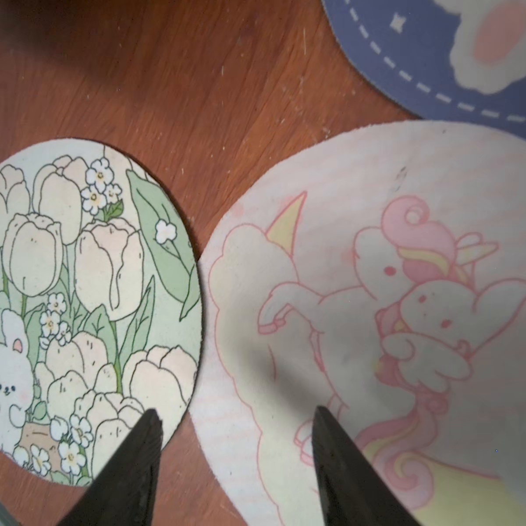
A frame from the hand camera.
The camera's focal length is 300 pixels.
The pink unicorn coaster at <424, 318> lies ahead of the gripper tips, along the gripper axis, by 3 centimetres.
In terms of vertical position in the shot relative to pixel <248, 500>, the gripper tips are further up.
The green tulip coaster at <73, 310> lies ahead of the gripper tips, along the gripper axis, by 7 centimetres.
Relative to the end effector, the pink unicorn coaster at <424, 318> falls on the right.
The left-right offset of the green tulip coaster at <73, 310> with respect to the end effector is 9 centimetres left.
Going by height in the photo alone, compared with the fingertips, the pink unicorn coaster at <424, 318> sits higher.
